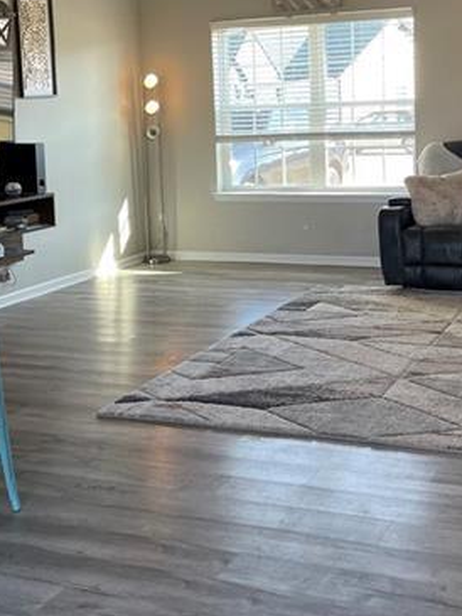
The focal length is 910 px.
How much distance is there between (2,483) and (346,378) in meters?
1.79

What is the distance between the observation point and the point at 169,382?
4.66m

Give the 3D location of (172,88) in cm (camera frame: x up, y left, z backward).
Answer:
(200, 53, -818)

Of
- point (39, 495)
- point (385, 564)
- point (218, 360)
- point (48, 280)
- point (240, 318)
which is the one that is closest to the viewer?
point (385, 564)

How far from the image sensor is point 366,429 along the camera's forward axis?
12.9 ft

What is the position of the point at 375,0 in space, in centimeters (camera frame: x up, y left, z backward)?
(253, -119, -725)

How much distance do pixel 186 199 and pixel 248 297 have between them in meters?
2.02

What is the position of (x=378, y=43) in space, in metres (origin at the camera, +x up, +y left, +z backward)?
(2.21, -1.23, -7.39)

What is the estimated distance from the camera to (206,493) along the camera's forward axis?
11.3 ft

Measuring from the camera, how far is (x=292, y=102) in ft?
25.7

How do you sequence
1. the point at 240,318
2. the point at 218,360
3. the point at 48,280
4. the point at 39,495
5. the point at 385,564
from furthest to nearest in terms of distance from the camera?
the point at 48,280 → the point at 240,318 → the point at 218,360 → the point at 39,495 → the point at 385,564

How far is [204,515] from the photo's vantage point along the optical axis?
10.7ft

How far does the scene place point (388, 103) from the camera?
7486 millimetres

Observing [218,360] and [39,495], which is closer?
[39,495]

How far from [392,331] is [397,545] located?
2.63 m

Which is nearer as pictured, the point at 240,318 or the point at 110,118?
the point at 240,318

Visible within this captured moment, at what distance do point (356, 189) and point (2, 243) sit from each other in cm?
320

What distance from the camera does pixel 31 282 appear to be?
6934mm

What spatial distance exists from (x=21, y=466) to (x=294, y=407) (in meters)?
1.23

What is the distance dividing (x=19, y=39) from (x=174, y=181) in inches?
89.7

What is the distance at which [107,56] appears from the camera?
765cm

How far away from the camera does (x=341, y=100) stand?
25.1 feet

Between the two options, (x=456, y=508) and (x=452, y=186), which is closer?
(x=456, y=508)
